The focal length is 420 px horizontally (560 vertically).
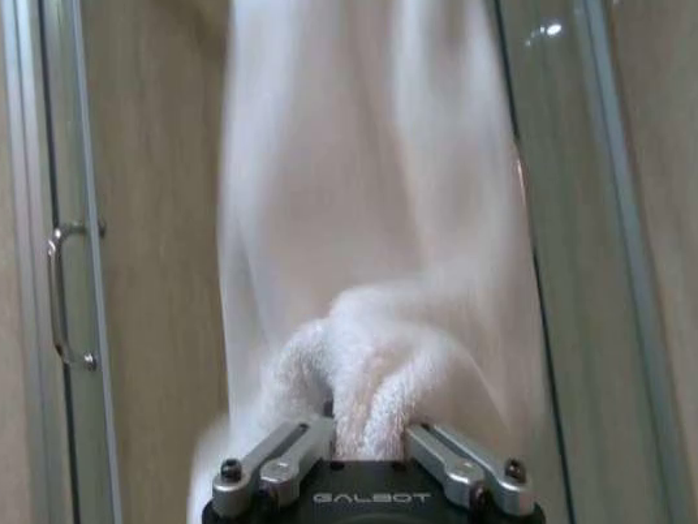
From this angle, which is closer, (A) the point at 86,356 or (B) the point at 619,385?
(A) the point at 86,356

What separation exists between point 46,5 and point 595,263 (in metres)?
0.97

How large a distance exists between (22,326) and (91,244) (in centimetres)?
40.3

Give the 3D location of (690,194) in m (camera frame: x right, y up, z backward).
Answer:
(0.562, 0.082, -0.715)

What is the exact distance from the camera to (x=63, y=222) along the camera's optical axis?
0.57m

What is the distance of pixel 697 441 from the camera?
0.72 m

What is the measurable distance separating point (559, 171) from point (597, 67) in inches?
5.98

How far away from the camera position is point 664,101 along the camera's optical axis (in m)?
0.74

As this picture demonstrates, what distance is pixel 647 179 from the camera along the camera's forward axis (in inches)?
29.75

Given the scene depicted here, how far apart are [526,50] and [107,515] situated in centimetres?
95.4

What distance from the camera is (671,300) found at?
2.413ft

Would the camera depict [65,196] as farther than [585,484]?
No

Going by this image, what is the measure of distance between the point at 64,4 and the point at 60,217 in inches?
8.76

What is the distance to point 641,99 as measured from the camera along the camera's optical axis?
76.1 centimetres

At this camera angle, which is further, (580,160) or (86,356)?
(580,160)

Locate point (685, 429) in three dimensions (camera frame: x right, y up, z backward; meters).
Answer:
(0.569, -0.213, -0.729)

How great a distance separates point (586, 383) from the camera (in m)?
0.84

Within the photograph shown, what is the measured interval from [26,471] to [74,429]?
39.3 cm

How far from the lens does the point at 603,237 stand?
0.81 meters

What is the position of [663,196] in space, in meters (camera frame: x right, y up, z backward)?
(0.536, 0.084, -0.740)

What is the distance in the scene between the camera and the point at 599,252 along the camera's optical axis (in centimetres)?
81.1
